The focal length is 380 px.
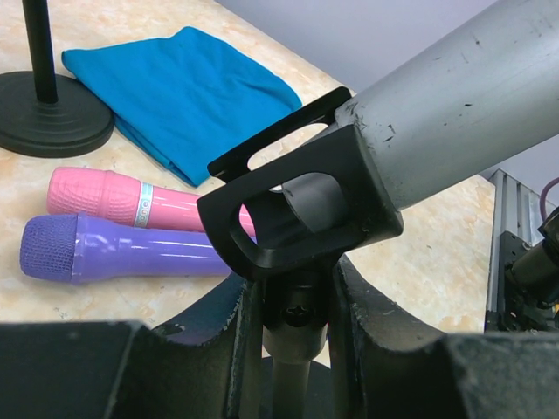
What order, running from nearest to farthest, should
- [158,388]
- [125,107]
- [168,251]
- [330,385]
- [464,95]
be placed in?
[158,388]
[464,95]
[330,385]
[168,251]
[125,107]

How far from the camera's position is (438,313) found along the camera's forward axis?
0.39 m

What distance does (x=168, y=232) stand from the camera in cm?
29.0

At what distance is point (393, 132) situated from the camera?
0.08 meters

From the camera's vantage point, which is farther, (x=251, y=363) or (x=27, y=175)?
(x=27, y=175)

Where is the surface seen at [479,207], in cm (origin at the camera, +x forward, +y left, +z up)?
(57.9, -31.6, 0.3)

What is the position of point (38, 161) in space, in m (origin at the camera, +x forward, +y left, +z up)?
(0.333, 0.207, 0.042)

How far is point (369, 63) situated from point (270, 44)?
19.3 centimetres

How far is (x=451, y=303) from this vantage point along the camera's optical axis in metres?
0.40

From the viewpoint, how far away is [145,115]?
1.292ft

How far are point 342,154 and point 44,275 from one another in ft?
0.79

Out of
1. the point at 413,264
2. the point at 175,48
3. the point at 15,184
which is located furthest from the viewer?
the point at 175,48

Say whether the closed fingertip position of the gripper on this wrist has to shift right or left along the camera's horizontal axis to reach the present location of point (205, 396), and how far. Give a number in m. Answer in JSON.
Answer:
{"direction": "left", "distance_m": 0.018}

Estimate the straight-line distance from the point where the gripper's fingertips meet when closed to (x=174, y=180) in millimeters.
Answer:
257

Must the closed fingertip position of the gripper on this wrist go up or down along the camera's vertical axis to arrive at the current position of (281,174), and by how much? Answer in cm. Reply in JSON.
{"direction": "up", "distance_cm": 2.7}

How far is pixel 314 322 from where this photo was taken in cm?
11.9

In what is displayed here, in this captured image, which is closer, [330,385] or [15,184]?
[330,385]

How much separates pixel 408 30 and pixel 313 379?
62.9 centimetres

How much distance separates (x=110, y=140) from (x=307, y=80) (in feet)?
1.25

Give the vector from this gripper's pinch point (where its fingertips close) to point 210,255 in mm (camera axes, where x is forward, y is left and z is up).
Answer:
(146, 60, -16)

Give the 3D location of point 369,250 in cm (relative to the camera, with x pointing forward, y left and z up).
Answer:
(41.4, -10.0, -4.5)

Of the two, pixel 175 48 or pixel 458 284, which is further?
pixel 175 48

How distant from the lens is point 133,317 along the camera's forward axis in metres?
0.27

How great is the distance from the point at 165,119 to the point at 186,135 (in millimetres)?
28

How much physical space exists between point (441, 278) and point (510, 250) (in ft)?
0.52

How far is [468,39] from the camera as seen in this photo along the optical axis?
8.0 centimetres

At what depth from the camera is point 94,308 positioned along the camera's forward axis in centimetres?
26.6
